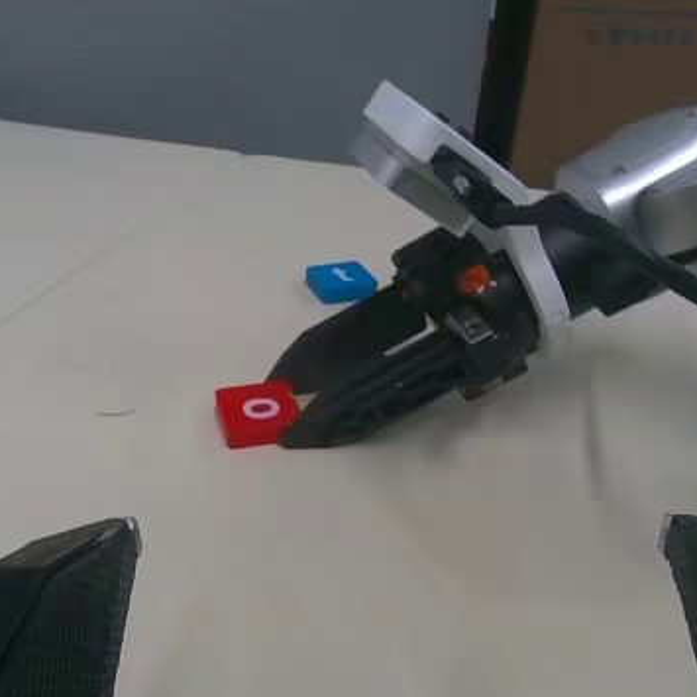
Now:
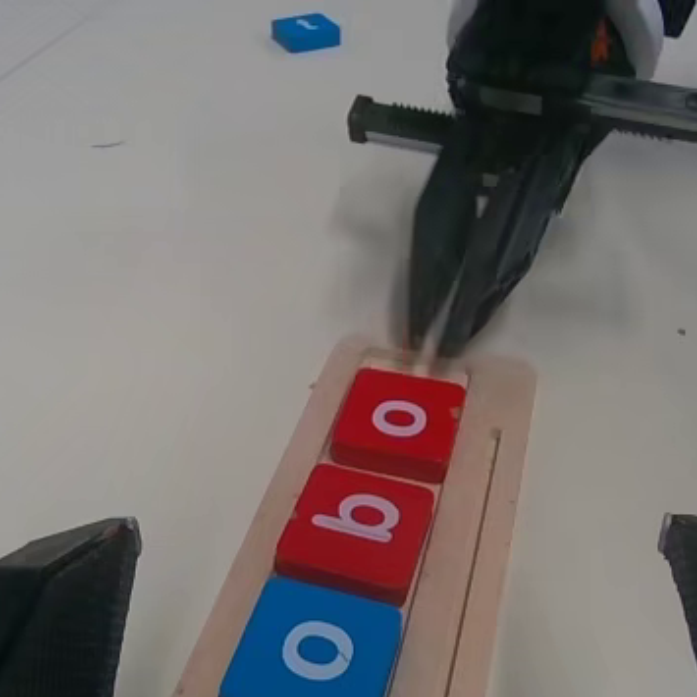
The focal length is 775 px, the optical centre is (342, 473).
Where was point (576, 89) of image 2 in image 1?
moved
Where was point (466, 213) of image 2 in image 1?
moved
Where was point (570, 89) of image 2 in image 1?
moved
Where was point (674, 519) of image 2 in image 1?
on the gripper
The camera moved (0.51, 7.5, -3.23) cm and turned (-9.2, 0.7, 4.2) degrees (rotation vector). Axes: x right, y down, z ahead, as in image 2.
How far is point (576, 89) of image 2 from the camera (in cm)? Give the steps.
Match in image 1: it moved, so can't triangulate
Depth ~ 22.7 cm
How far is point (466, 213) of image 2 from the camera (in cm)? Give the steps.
Match in image 1: it moved, so can't triangulate
Depth ~ 24.1 cm
